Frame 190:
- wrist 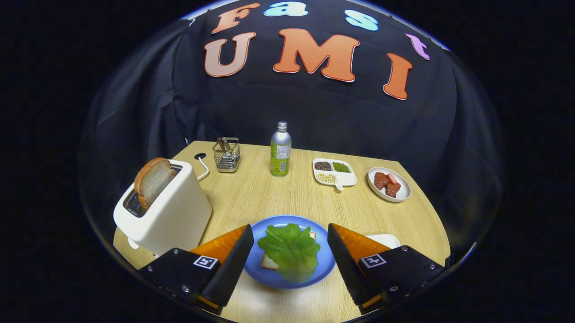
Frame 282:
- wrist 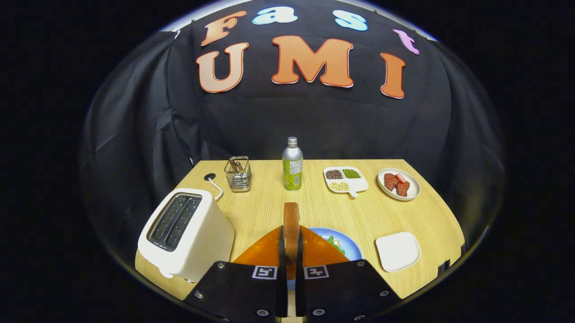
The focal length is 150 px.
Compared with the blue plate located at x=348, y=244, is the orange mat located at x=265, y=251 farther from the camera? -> No.
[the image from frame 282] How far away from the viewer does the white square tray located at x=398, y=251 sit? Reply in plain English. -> The white square tray located at x=398, y=251 lies at roughly 23.9 centimeters from the camera.
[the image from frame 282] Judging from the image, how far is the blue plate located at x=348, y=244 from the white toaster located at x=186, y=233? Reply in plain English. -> The blue plate located at x=348, y=244 and the white toaster located at x=186, y=233 are 33.1 centimeters apart.
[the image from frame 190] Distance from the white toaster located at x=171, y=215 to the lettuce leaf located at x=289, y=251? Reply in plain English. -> Measured point to point, the lettuce leaf located at x=289, y=251 and the white toaster located at x=171, y=215 are 22.5 centimeters apart.
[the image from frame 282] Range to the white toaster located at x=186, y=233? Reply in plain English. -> Along the camera's viewing axis, the white toaster located at x=186, y=233 is 15.7 centimeters out.
